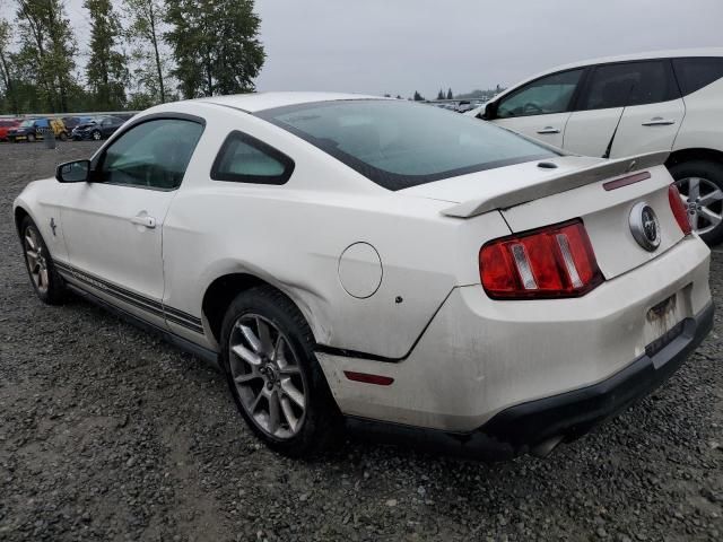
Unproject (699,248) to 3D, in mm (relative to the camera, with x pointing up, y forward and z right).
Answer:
(86, 2195, 1316)

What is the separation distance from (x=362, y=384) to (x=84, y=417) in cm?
155

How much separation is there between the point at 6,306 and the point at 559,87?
529 cm

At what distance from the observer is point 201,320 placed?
251 centimetres

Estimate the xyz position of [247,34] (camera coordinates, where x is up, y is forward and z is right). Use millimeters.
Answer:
(20760, 49500, -9959)

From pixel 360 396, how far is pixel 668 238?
1.28 metres

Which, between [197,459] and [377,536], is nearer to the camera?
[377,536]

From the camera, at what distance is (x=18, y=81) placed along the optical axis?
136 ft

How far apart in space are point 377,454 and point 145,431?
1.05 metres

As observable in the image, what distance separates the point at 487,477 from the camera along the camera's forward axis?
212 centimetres

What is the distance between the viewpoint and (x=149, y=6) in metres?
38.0

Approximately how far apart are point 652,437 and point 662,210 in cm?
92

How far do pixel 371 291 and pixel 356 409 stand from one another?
0.45m

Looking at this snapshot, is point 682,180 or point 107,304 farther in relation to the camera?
point 682,180

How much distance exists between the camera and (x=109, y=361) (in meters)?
3.23

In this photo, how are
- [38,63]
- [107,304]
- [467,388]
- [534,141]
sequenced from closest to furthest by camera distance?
[467,388] < [534,141] < [107,304] < [38,63]

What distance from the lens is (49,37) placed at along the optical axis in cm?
3788

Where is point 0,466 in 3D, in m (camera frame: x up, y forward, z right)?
(-0.79, 2.28, -1.46)

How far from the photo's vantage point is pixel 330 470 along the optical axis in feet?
7.20

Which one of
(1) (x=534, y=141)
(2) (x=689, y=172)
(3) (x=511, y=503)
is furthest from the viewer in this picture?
(2) (x=689, y=172)

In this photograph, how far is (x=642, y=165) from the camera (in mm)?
2098

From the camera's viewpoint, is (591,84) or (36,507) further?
(591,84)

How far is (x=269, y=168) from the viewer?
227 cm
